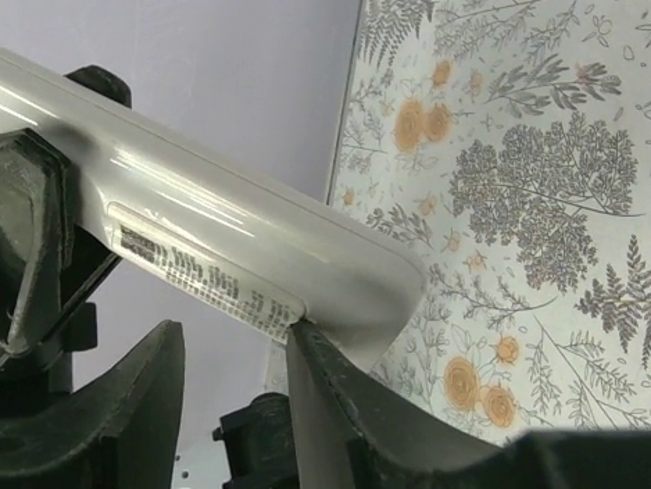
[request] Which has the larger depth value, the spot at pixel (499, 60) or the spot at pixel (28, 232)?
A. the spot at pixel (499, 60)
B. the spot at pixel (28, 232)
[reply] A. the spot at pixel (499, 60)
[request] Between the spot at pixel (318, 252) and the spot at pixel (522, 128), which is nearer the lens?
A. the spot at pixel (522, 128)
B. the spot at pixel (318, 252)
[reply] B. the spot at pixel (318, 252)
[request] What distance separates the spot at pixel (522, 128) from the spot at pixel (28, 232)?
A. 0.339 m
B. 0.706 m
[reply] A. 0.339 m
